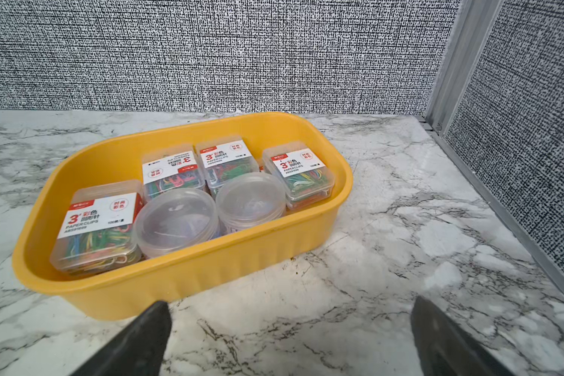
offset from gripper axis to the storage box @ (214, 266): left 2.4 inches / down 2.2 inches
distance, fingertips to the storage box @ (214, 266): 4.5 inches
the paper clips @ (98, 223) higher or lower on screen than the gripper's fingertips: higher
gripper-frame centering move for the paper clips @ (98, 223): left 6.1 inches / down 1.4 inches
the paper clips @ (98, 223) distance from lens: 7.9 inches
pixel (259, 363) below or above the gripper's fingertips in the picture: below
